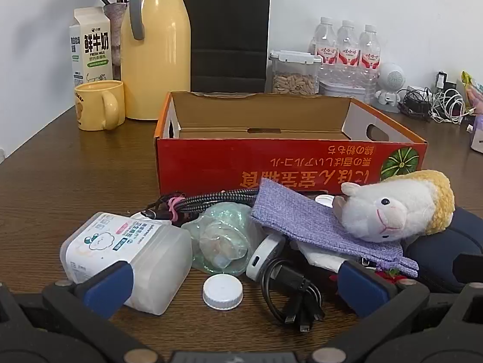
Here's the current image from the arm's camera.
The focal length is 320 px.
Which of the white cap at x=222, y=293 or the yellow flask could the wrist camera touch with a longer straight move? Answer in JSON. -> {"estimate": "the yellow flask"}
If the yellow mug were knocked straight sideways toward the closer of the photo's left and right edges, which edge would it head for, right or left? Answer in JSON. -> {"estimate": "left"}
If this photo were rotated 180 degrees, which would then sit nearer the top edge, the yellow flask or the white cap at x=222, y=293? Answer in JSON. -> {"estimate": "the white cap"}
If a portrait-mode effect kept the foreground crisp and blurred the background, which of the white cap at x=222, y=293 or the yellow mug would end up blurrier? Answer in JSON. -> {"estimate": "the yellow mug"}
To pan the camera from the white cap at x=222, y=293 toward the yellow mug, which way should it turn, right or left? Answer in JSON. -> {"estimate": "left"}
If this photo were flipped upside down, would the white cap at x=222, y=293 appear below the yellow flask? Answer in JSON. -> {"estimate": "no"}
